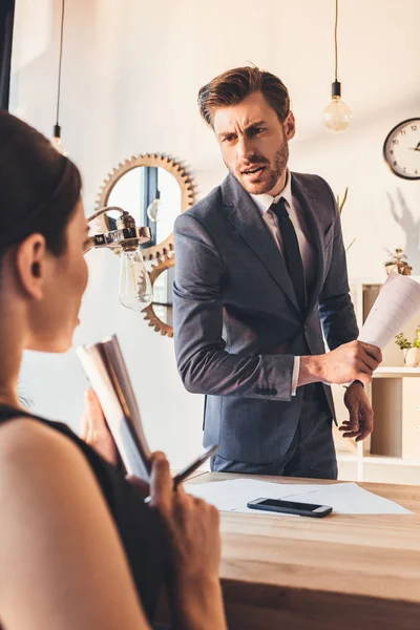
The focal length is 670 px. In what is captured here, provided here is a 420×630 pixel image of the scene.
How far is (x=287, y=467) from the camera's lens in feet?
5.55

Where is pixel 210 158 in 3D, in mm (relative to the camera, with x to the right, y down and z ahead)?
(3, -925, 3971)

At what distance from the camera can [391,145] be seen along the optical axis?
3547 mm

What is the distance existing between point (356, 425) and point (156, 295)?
2.42 m

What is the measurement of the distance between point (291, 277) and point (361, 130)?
2104mm

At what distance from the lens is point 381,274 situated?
3.50 metres

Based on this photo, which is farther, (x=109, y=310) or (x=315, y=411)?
(x=109, y=310)

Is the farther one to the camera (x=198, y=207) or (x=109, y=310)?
(x=109, y=310)

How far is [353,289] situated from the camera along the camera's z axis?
3.37 metres

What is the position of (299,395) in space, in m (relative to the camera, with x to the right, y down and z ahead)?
(0.23, 0.20, 1.70)

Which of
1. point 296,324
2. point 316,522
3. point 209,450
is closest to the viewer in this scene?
point 209,450

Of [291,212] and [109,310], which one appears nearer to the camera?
[291,212]

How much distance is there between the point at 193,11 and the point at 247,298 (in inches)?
115

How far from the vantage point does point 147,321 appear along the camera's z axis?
4.01m

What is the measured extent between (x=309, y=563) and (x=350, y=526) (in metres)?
0.22

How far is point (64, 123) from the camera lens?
4344 mm

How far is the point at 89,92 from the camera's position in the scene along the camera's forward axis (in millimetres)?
4301

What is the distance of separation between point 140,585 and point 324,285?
146cm

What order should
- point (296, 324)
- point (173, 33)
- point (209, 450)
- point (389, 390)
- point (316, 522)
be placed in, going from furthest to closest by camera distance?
point (173, 33) → point (389, 390) → point (296, 324) → point (316, 522) → point (209, 450)

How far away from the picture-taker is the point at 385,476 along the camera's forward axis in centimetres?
343

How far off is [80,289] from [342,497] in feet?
2.61

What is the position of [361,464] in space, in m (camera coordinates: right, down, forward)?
(0.71, 0.70, 3.14)

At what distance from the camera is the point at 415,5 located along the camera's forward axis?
354cm
